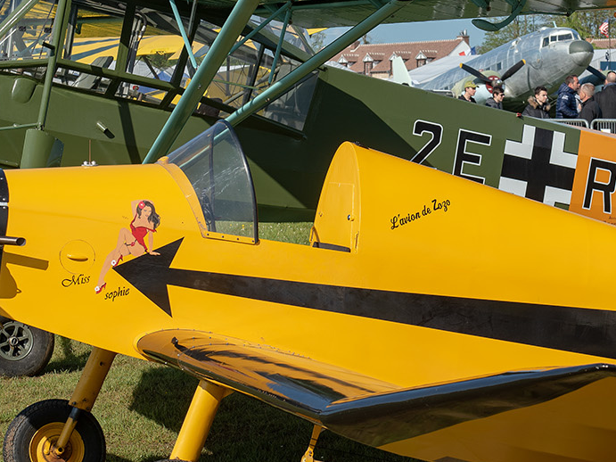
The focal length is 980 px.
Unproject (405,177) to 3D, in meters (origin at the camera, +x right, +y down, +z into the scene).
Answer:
(0.45, -0.25, 4.51)

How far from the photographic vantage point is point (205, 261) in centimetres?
468

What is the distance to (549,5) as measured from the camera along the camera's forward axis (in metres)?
8.15

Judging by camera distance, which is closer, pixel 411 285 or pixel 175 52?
pixel 411 285

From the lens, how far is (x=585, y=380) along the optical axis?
2662 millimetres

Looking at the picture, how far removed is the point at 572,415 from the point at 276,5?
724cm

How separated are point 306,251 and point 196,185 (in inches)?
25.4

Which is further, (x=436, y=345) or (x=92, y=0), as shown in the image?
(x=92, y=0)

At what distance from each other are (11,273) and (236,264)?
102 centimetres

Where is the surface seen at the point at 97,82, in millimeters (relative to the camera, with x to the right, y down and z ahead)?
(-1617, -1158, 8082)

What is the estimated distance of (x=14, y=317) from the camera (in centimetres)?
474

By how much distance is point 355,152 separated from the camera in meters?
4.53

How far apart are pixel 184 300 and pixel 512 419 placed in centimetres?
211

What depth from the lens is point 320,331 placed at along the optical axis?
456 centimetres

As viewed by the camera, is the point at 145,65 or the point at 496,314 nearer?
the point at 496,314

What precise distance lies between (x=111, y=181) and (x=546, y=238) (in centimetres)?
209

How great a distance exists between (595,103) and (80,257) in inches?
560

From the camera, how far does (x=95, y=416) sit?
676 centimetres

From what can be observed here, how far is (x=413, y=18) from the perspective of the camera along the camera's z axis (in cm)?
933

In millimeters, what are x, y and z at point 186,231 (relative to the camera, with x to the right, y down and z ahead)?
(-552, 5, 4706)

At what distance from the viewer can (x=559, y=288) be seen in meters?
4.36
